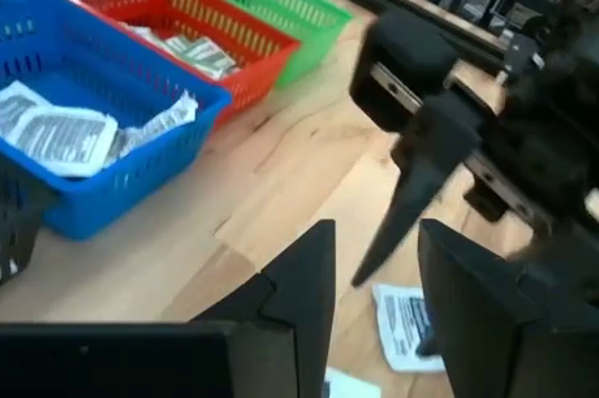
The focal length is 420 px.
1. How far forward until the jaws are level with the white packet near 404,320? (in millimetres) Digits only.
105
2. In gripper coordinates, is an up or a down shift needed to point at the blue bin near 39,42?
up
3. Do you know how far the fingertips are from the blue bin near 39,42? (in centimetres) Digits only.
29.1
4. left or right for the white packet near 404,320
right
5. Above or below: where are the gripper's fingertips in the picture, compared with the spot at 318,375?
above
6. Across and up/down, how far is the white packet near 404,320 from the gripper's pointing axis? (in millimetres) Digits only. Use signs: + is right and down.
26, 113
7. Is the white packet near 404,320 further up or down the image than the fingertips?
down
